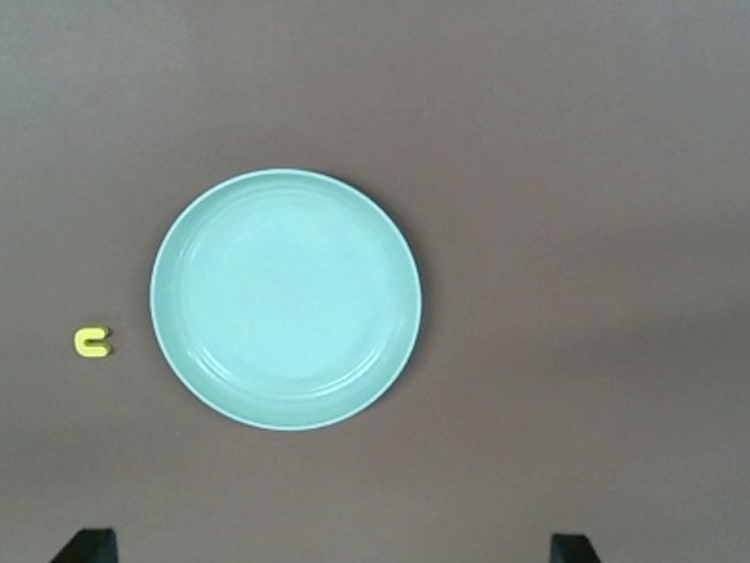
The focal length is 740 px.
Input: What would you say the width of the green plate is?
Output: The green plate measures 0.198 m across.
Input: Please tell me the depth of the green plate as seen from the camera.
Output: The distance from the camera to the green plate is 0.560 m.
